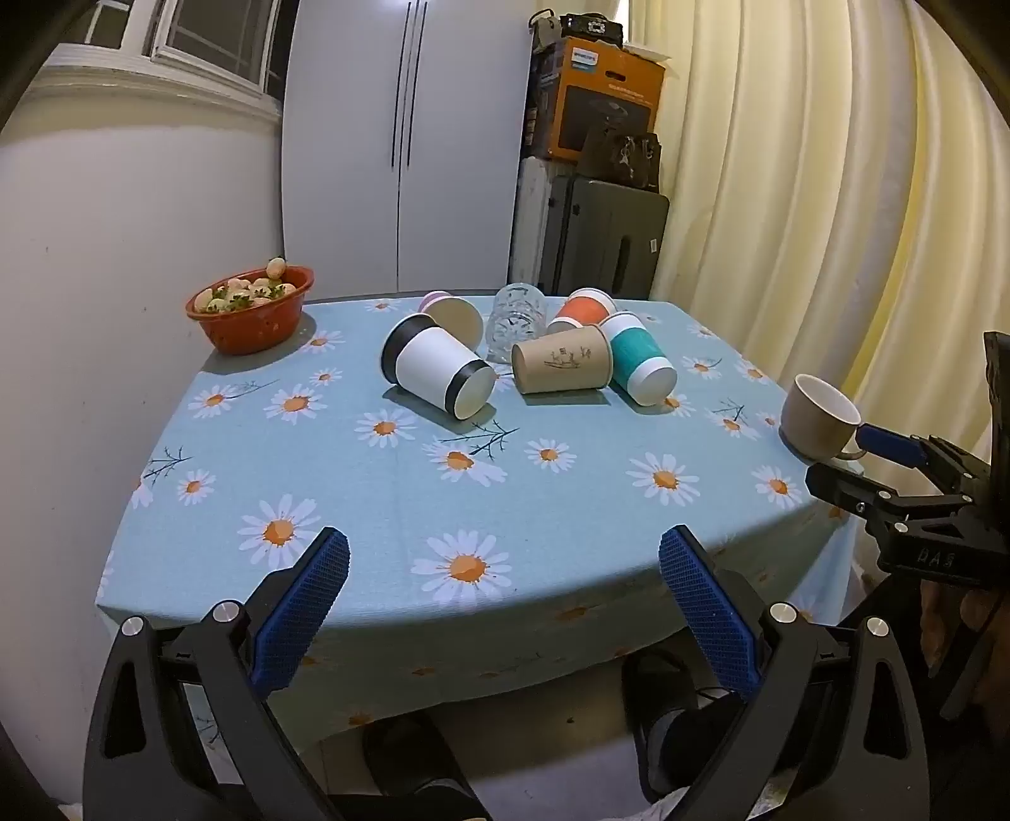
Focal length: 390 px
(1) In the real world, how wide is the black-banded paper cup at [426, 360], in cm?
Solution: ~6.2 centimetres
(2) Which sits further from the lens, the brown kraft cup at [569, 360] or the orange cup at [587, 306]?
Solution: the orange cup
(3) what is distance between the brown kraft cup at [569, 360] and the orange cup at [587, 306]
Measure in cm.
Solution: ~12.7 centimetres
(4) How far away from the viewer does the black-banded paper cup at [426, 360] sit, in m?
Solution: ~0.331 metres
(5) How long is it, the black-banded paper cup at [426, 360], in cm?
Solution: ~10.9 centimetres
